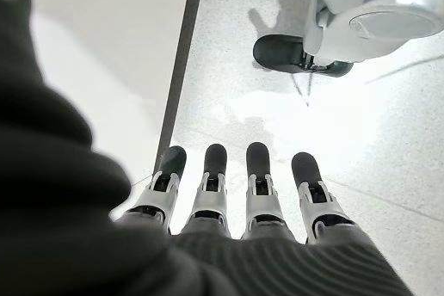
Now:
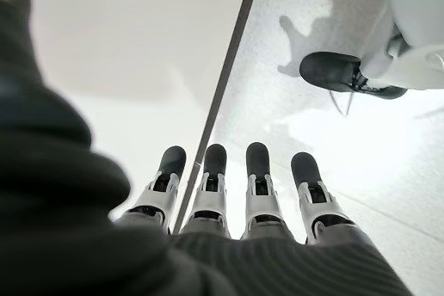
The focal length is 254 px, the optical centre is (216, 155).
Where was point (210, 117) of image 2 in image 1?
[169, 108]
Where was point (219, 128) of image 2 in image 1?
[181, 119]
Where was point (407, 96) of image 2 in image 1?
[353, 71]
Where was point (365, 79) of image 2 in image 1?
[311, 57]
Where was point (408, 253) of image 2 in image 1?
[365, 218]
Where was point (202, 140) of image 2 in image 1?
[163, 132]
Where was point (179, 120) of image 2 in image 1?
[137, 111]
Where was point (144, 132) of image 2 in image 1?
[99, 126]
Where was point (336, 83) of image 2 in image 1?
[287, 64]
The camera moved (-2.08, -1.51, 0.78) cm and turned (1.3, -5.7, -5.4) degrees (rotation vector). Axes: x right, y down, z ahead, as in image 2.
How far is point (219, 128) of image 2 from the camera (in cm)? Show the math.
In image 1: (181, 119)
Lens distortion: small
With the camera's turn undone = (181, 119) rotated by (-1.3, 5.7, 5.4) degrees = (210, 123)
Shift in x = 210 - 219 = -9 px, too small to triangulate
Depth ≈ 61.5 cm
